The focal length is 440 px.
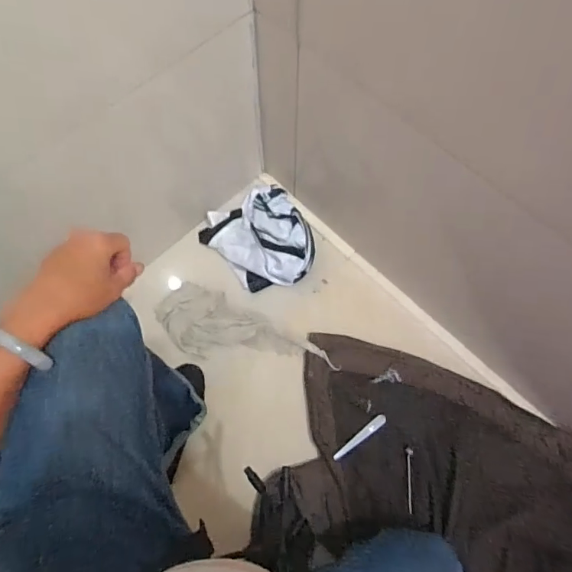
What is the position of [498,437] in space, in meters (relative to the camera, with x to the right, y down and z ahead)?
(0.390, 0.278, 0.815)

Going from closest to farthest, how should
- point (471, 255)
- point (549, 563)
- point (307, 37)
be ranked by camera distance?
point (307, 37) < point (549, 563) < point (471, 255)

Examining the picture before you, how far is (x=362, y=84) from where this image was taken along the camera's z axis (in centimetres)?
64.6

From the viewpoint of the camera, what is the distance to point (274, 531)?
2.403 feet

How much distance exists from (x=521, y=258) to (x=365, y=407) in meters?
0.404

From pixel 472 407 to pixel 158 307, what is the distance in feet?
2.125

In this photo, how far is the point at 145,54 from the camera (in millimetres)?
788

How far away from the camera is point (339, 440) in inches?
31.88

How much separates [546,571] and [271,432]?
20.35 inches

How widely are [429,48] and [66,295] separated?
50.8 centimetres

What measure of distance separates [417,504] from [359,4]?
30.55 inches

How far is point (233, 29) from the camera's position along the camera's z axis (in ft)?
2.765

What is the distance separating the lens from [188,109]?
887mm

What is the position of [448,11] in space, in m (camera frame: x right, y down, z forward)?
(0.187, -0.316, 0.511)

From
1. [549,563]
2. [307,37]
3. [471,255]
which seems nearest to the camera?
[307,37]

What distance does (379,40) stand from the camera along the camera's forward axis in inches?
22.61

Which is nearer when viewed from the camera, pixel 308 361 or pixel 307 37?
pixel 307 37

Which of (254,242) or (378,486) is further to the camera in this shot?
(254,242)

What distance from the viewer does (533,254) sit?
79.9 cm

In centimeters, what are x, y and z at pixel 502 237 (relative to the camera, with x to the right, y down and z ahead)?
(41.7, -9.4, 85.6)

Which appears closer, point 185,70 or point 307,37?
point 307,37

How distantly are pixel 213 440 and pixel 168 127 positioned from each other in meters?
0.612

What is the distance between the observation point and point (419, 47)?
1.832ft
